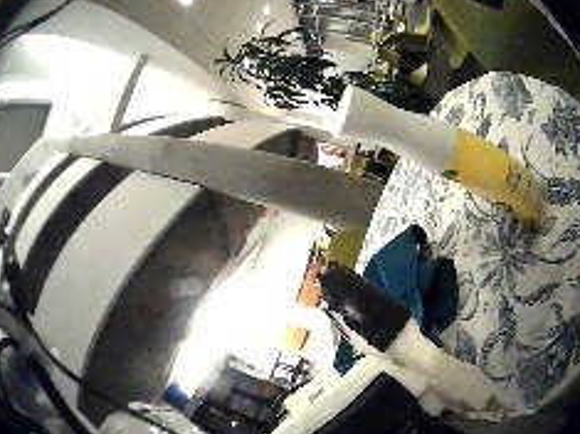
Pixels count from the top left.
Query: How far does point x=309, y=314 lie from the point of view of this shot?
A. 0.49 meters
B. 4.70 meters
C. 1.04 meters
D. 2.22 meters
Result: B
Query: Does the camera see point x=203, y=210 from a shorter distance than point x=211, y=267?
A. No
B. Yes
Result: B
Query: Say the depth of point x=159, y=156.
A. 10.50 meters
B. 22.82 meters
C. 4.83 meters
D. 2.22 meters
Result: D
